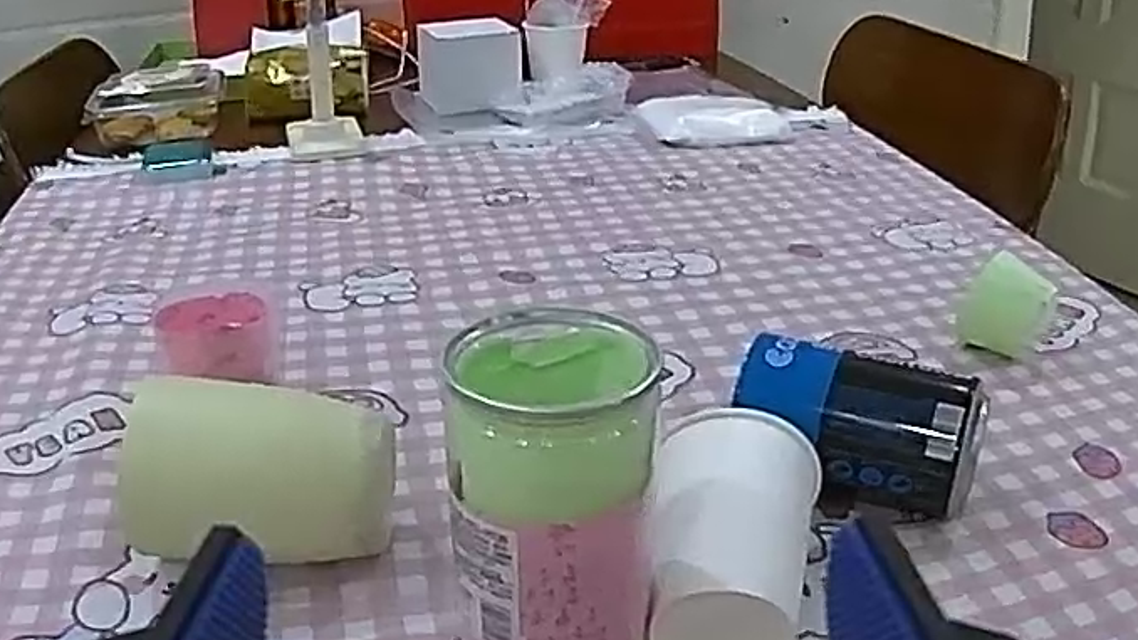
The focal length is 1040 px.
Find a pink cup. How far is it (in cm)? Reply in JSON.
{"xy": [210, 336], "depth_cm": 47.8}
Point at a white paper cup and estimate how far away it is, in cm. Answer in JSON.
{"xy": [732, 472], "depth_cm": 37.8}
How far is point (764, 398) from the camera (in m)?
0.450
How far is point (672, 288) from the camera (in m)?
0.679
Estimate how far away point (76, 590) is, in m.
0.399
